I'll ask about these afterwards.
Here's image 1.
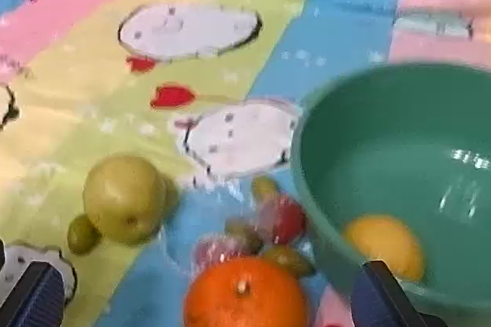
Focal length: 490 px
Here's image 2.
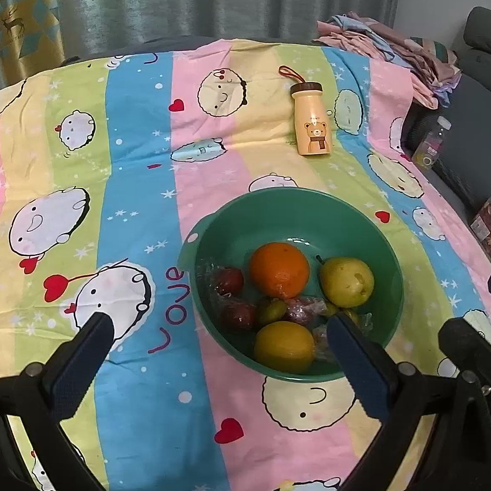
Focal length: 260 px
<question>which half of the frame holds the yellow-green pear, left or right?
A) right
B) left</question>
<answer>A</answer>
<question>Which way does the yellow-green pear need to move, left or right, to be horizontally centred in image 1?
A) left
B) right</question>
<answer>B</answer>
